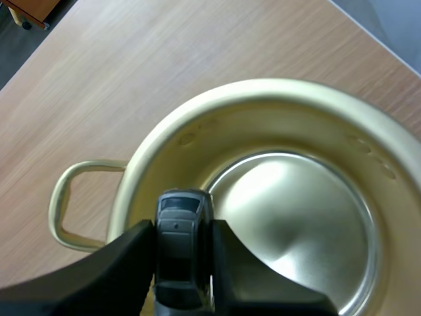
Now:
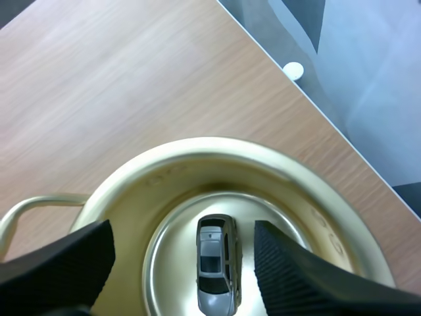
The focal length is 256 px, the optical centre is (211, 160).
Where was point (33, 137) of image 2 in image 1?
[93, 103]
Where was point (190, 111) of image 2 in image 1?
[236, 62]
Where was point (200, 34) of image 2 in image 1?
out of view
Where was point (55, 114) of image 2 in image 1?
[110, 81]
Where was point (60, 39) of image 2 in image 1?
[113, 12]
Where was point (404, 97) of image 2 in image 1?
out of view
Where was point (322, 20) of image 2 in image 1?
out of view
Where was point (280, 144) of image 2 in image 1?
[334, 84]
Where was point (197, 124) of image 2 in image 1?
[243, 74]
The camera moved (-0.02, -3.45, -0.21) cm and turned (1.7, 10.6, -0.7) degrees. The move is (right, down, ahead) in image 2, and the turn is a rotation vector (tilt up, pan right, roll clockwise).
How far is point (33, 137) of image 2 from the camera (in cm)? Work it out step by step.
Same point in image 1: (93, 103)
Lens distortion: small
With the camera's turn undone = (93, 103) rotated by (-1.7, -10.6, 0.7) degrees = (31, 103)
Disparity in y = 103 - 137 = -34 px
Pixels from centre = 103 - 160 = -57 px
Depth = (focal length × move down - pixels from centre × move ahead) / disparity = (256 × (-3.45) - (-57) × (-0.21)) / (-34) = (-883.2 - 11.97) / (-34) = -895.17 / (-34) = 26.3 cm
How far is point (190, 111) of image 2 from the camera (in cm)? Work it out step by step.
Same point in image 1: (236, 62)
Lens distortion: small
With the camera's turn undone = (236, 62) rotated by (-1.7, -10.6, 0.7) degrees = (190, 71)
Disparity in y = 71 - 111 = -40 px
Pixels from centre = 71 - 160 = -89 px
Depth = (focal length × move down - pixels from centre × move ahead) / disparity = (256 × (-3.45) - (-89) × (-0.21)) / (-40) = (-883.2 - 18.69) / (-40) = -901.89 / (-40) = 22.5 cm
